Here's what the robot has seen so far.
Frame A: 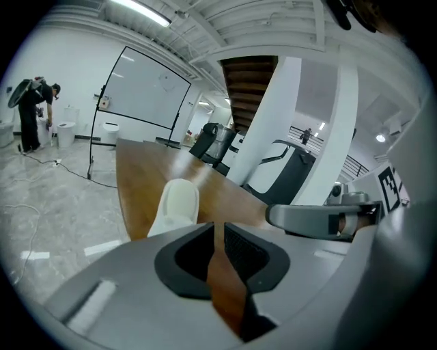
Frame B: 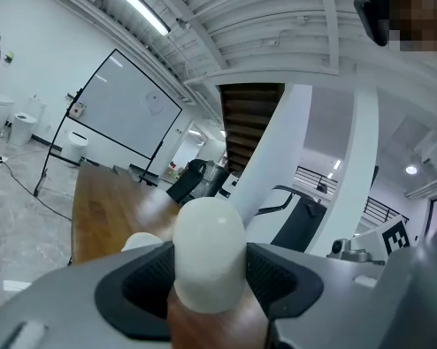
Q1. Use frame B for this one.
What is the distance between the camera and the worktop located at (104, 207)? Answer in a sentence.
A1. The worktop located at (104, 207) sits 0.35 metres from the camera.

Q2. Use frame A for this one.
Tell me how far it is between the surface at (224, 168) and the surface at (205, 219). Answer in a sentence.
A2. Taking depth into account, the surface at (224, 168) and the surface at (205, 219) are 1.96 metres apart.

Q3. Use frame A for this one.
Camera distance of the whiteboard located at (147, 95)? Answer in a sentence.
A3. The range from the camera to the whiteboard located at (147, 95) is 1.11 metres.

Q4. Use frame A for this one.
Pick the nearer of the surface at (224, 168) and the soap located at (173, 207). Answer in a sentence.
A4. The surface at (224, 168) and the soap located at (173, 207) differ in depth, and the closer of them is the soap located at (173, 207).

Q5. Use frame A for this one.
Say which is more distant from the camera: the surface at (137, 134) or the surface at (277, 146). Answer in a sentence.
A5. Given the surface at (137, 134) and the surface at (277, 146), the farther one from the lens is the surface at (137, 134).

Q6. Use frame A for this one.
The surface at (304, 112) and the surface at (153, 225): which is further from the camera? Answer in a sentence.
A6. Checking the surface at (304, 112) against the surface at (153, 225), the farther from the camera turns out to be the surface at (304, 112).

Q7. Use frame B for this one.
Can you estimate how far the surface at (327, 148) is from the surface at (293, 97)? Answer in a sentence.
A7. The distance separating the surface at (293, 97) and the surface at (327, 148) is roughly 3.73 metres.

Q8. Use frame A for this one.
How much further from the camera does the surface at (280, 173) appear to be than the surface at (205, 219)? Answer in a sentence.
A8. Subtracting the depth of the surface at (205, 219) from that of the surface at (280, 173) gives 0.99 metres.

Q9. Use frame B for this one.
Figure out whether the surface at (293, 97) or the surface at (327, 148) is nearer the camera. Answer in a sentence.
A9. Checking the surface at (327, 148) against the surface at (293, 97), the one with less depth is the surface at (293, 97).

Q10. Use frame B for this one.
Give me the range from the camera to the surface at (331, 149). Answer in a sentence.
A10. The range from the camera to the surface at (331, 149) is 3.94 metres.

